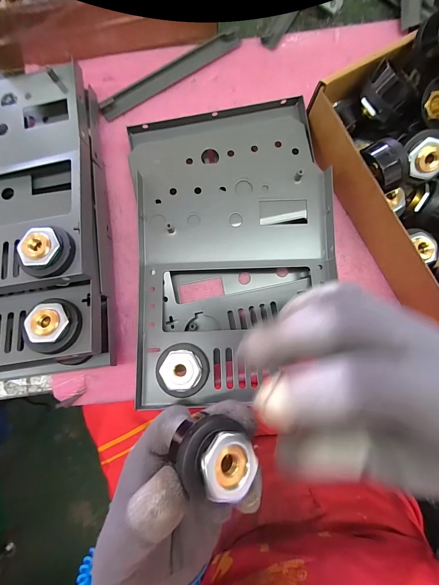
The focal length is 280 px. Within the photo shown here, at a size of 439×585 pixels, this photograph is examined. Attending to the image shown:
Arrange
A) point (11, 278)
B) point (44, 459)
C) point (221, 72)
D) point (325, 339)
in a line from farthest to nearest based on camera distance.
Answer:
point (44, 459), point (221, 72), point (11, 278), point (325, 339)

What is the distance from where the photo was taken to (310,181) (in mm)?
233

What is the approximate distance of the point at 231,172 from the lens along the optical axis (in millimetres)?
233

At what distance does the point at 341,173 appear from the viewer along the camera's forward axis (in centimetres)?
23.6

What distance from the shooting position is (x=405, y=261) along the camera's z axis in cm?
21.7

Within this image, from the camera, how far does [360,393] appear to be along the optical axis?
3.65 inches

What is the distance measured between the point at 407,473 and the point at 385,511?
0.881 ft

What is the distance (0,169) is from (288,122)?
9.76 inches

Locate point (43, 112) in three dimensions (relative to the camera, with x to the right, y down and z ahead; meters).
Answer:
(-0.155, -0.158, 0.249)

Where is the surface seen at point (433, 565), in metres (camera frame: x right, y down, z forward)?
(0.160, 0.204, 0.211)

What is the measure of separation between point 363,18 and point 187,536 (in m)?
0.461

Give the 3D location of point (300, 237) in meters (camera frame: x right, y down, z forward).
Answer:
(0.067, -0.046, 0.234)

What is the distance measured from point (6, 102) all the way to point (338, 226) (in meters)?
0.305

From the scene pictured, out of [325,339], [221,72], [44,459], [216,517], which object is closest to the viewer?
[325,339]

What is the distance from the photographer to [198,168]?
234 mm

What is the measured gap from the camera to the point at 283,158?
23.5 cm

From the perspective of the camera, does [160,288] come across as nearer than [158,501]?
No

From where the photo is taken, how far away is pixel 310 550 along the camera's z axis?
0.760 feet

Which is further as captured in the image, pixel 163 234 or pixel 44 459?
pixel 44 459

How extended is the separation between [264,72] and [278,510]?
43.3 cm

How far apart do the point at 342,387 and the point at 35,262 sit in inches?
7.72

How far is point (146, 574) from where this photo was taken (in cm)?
14.9
